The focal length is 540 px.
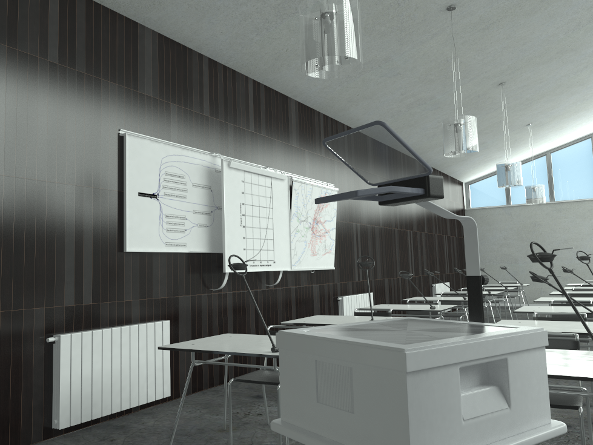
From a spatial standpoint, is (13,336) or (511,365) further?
(13,336)

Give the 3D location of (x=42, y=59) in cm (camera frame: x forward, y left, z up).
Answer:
(381, 181, 116)

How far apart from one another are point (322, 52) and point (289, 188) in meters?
3.67

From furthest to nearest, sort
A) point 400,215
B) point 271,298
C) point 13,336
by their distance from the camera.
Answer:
point 400,215 → point 271,298 → point 13,336

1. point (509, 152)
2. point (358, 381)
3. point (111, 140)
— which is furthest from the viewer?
point (509, 152)

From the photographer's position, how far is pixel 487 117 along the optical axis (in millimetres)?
9686

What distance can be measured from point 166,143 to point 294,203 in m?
2.02

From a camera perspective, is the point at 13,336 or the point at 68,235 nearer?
the point at 13,336

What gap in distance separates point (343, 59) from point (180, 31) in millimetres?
2458

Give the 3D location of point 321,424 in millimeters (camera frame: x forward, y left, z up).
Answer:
(1414, -67, -531)

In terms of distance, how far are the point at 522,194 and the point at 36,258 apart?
41.5ft

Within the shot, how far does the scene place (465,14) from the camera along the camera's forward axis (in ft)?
19.9

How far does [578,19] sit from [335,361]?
23.8ft

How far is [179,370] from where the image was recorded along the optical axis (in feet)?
15.5

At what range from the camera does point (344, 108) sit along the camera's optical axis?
24.8 feet

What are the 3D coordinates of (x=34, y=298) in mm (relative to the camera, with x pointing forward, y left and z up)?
(3592, 1756, -512)

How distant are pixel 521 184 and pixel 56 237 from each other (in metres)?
6.60

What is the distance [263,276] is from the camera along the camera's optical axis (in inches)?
233

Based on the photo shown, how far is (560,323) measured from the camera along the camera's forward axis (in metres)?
3.92

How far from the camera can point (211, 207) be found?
17.0 ft

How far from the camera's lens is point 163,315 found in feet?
15.1

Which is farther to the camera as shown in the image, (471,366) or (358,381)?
(471,366)

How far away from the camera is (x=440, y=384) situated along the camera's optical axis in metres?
1.23
